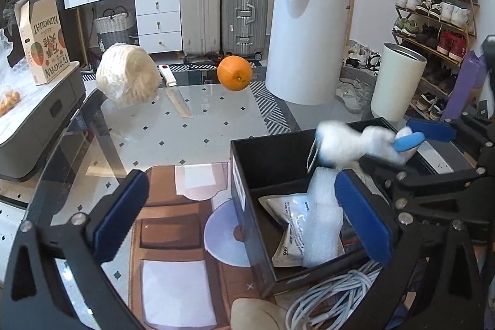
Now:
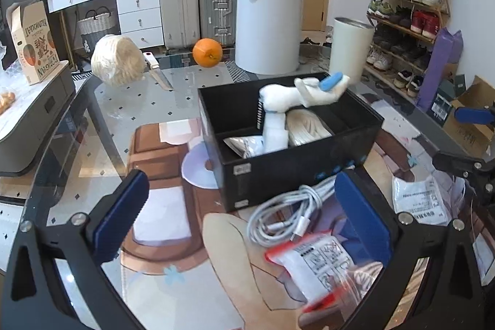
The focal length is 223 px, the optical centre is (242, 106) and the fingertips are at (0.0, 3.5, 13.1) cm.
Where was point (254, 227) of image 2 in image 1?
[299, 329]
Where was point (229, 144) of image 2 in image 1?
[266, 207]
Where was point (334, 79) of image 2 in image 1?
[414, 140]
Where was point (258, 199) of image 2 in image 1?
[300, 284]
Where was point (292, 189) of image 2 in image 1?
[340, 272]
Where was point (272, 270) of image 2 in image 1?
out of view
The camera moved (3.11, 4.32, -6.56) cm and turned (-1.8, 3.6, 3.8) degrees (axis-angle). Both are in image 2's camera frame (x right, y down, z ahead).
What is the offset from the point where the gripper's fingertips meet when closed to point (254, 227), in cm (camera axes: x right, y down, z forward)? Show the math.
In image 1: (299, 329)
Lens distortion: too large to triangulate
Estimated depth ~ 16.2 cm
Right of the camera ~ 1.0 cm
Down from the camera ~ 9.9 cm
Offset = (right, down, depth) - fingertips = (1.0, 9.9, 16.2) - (0.0, 3.5, 13.1) = (1.0, 6.4, 3.1) cm
If I closed now, would that point be between the fingertips? no
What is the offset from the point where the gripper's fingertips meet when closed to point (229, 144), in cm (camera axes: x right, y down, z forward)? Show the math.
In image 1: (266, 207)
Lens distortion: too large to triangulate
Estimated depth ~ 26.4 cm
Right of the camera = (x - centre x) * depth / focal length = (229 - 242) * 26.4 / 223 = -1.5 cm
Down from the camera = (y - centre y) * depth / focal length = (144 - 106) * 26.4 / 223 = 4.5 cm
Offset = (right, down, depth) - fingertips = (-1.5, 4.5, 26.4) - (0.0, 3.5, 13.1) = (-1.5, 1.0, 13.3) cm
If I closed now, would that point be between the fingertips? no
